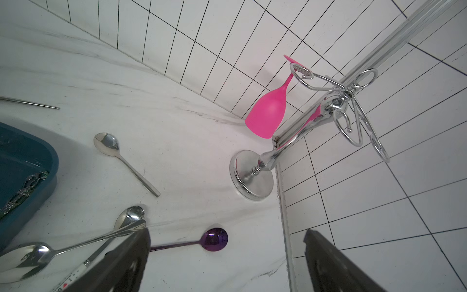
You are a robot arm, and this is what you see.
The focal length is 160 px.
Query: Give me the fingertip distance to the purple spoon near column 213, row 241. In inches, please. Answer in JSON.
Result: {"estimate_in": 10.2}
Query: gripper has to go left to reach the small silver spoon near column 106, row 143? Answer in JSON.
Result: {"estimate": true}
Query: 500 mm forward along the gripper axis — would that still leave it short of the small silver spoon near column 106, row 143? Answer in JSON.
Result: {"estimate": false}
